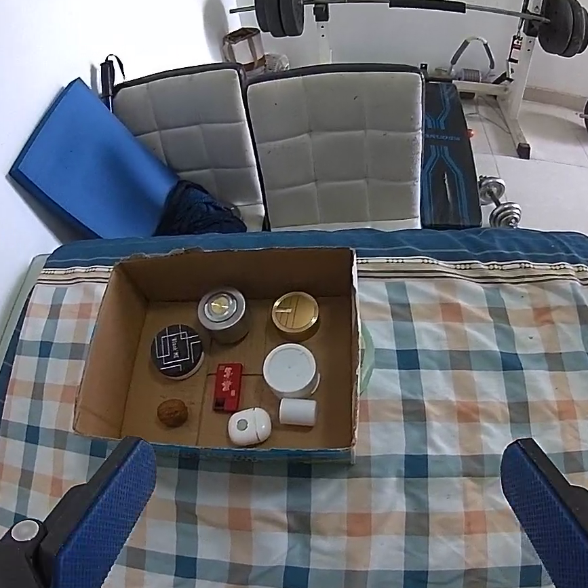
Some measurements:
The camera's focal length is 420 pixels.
Tell me the width of the white round plastic lid near (x=290, y=369) in the real world. (Unit: millimetres) Answer: 67
What is the depth value of the box near (x=151, y=293), in millimetres? Answer: 599
Along the viewing direction, how far away is the gold-lidded round tin near (x=294, y=315), in millimetres? Answer: 557
